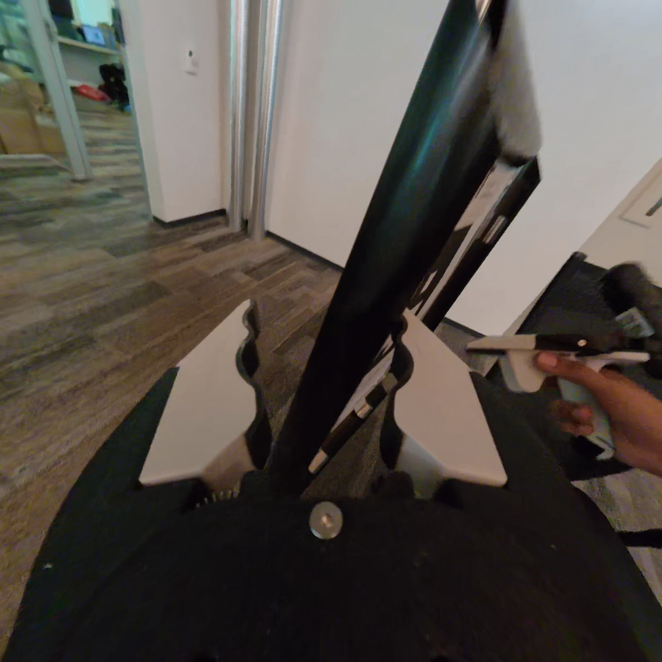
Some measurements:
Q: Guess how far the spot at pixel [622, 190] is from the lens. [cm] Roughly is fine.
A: It's 145 cm away.
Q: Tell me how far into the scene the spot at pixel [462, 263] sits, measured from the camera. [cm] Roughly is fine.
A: Around 31 cm.
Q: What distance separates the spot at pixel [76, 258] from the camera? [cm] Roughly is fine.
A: I'd estimate 174 cm.
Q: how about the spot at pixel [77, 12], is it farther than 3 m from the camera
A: Yes
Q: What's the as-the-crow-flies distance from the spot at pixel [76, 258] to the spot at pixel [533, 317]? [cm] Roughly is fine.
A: About 236 cm, straight-line.
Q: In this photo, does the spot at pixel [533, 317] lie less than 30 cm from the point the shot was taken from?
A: No
